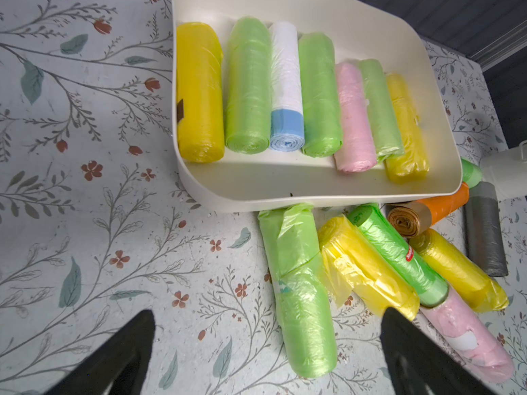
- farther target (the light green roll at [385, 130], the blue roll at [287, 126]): The light green roll
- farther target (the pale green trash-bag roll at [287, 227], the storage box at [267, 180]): The storage box
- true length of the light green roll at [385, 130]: 5.6 inches
